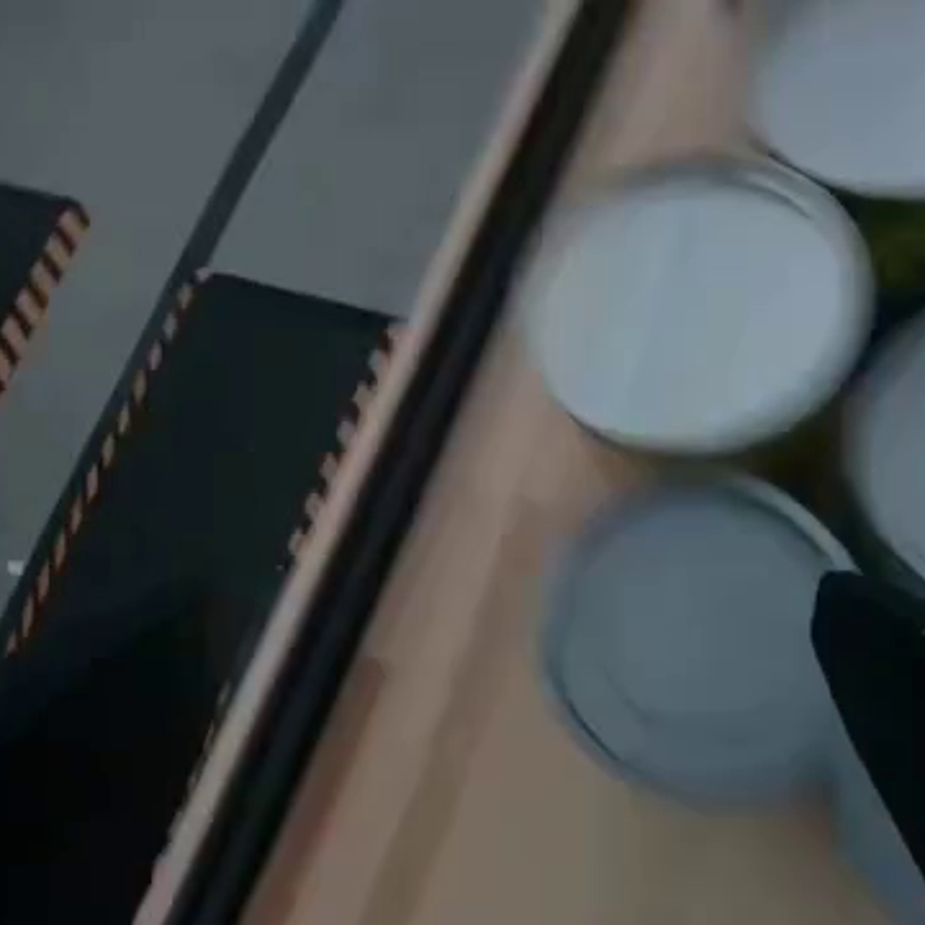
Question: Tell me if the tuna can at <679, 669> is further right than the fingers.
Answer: Yes

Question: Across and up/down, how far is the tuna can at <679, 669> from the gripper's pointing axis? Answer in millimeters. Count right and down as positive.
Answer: [31, 36]

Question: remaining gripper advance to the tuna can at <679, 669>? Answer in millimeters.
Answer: 41

